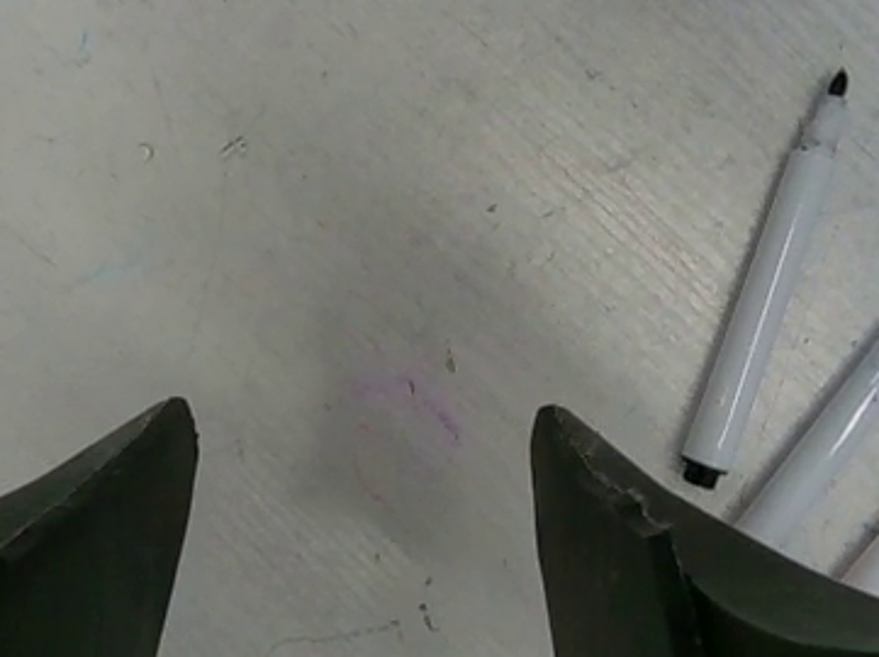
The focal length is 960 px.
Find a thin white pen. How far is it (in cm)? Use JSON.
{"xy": [709, 448], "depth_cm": 19.9}
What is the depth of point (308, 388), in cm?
21.1
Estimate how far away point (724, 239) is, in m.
0.20
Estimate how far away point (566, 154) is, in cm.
20.1
